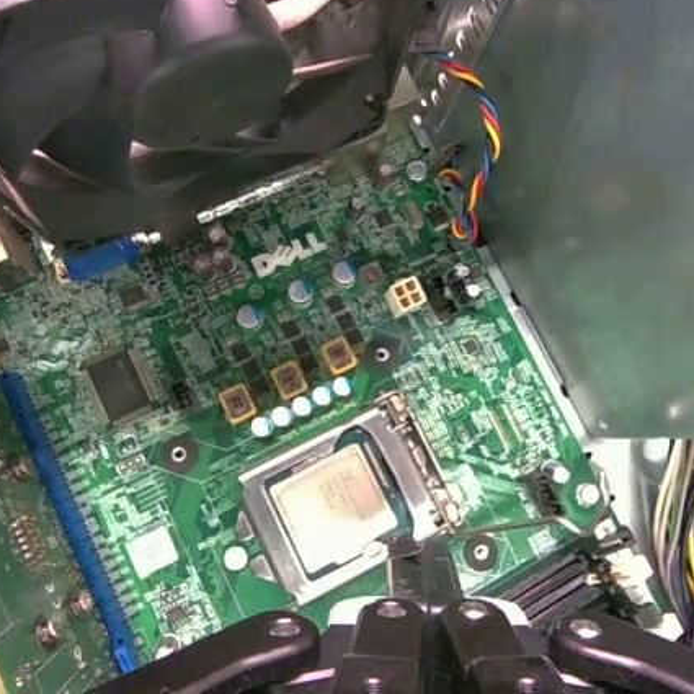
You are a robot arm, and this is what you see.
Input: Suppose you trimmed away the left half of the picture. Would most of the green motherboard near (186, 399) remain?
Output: no
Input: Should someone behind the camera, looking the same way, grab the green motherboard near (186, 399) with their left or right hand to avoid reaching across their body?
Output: left
